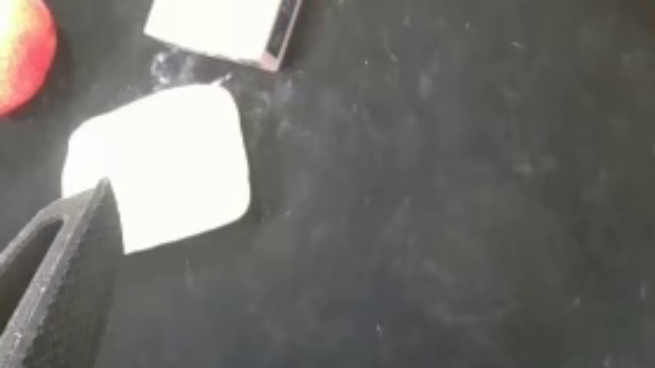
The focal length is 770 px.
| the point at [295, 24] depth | 34.3cm |
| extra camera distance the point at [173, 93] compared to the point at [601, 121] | 8.1cm |
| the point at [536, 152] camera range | 28.7cm |
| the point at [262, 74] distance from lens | 34.3cm |
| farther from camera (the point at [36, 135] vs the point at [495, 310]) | The point at [36, 135] |
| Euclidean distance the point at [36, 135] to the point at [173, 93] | 8.1cm |
